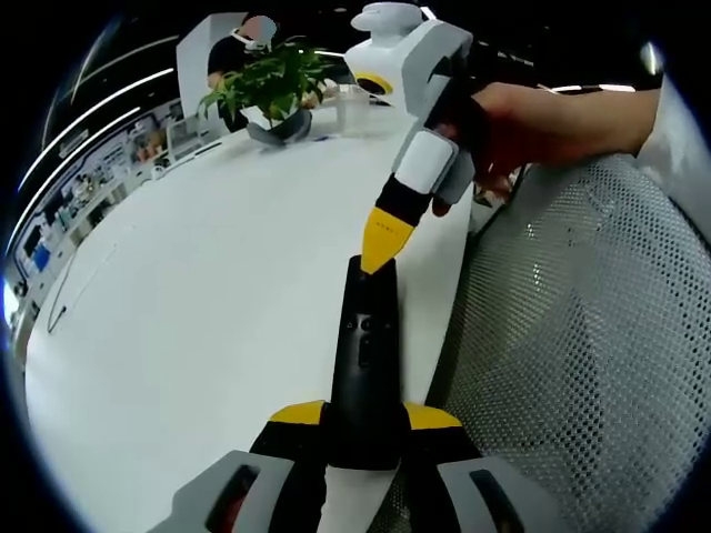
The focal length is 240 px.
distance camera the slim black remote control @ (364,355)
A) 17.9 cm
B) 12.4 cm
B
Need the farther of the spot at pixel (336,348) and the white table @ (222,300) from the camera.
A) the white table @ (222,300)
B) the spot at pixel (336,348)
A
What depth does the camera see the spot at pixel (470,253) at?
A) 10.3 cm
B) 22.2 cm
B
